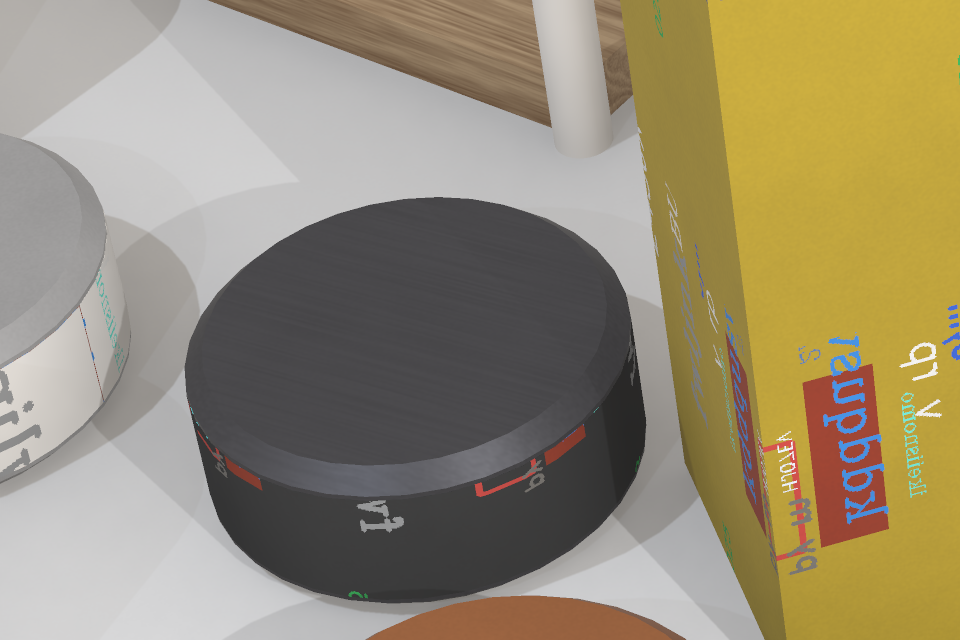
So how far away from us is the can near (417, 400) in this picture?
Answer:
787 mm or so.
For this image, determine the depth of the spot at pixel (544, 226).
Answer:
821 mm or so.
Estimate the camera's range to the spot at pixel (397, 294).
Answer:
I'd say 811 mm.
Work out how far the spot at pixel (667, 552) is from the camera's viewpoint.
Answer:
799 mm, roughly.
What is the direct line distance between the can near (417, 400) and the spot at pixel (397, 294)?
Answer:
Best guess: 31 mm.
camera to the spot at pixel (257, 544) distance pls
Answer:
Maybe 800 mm.
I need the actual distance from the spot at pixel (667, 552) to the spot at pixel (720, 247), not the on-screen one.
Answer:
104 mm or so.
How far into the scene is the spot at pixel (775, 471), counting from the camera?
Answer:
Its depth is about 727 mm.
